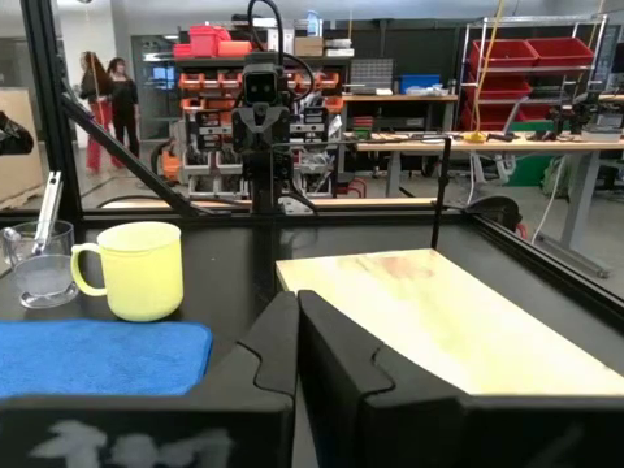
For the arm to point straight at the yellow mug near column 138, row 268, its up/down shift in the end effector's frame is 4.8 in down.
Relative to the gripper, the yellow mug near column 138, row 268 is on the left.
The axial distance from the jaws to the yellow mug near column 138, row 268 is 11.1 in.
